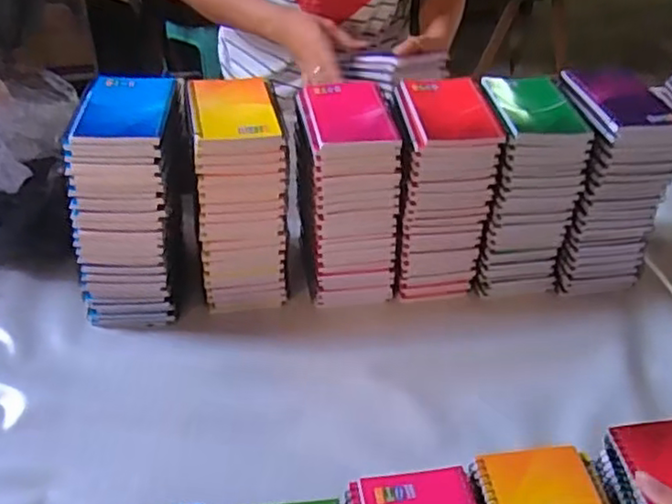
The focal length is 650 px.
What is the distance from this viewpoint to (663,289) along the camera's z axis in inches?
29.98

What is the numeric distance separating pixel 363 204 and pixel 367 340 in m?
0.148

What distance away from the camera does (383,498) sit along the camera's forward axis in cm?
47.5

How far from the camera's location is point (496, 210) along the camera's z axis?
68.7cm

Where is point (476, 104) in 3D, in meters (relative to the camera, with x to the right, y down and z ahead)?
(0.146, -0.154, 0.677)

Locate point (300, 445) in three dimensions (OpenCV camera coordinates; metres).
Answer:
(-0.033, 0.180, 0.606)

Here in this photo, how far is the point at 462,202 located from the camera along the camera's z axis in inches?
26.57

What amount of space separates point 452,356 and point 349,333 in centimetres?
11.4

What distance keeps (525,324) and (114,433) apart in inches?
17.31

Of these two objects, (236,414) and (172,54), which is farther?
(172,54)

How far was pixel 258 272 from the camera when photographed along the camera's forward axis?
70.7 cm

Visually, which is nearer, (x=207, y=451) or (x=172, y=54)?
(x=207, y=451)

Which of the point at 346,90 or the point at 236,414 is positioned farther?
the point at 346,90

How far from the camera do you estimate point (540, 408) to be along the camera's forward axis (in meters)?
0.634

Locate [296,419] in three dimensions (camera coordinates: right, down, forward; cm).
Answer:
(-3.8, 16.1, 62.7)

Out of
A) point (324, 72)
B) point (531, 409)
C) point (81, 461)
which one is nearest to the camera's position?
point (81, 461)

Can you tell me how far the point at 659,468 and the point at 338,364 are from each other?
12.41 inches

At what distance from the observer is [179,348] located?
68.0cm

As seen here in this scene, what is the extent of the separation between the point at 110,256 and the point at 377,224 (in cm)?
27.5

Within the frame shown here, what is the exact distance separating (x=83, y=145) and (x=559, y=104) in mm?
484

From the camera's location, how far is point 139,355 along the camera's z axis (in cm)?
66.9

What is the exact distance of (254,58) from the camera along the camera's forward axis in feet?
3.414

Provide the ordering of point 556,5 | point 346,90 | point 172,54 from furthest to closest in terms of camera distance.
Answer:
point 556,5 > point 172,54 > point 346,90
